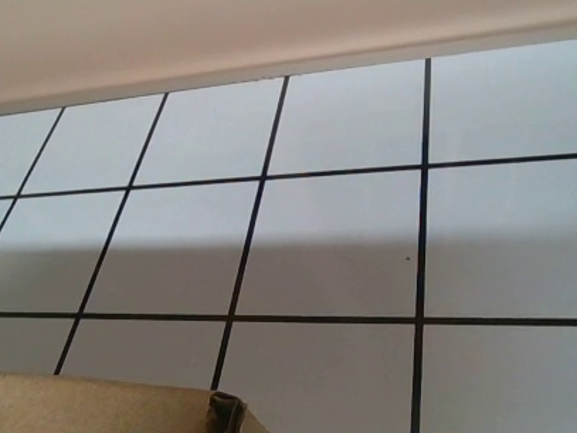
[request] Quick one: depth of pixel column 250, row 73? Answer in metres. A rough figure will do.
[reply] 0.43 m
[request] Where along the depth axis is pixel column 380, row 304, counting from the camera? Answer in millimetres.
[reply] 280 mm
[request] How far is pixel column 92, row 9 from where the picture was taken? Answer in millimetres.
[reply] 446 mm
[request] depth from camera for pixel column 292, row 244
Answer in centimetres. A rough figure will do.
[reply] 32 cm
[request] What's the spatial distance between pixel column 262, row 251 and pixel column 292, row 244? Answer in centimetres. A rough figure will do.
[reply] 2 cm
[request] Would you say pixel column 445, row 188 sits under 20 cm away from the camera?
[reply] no
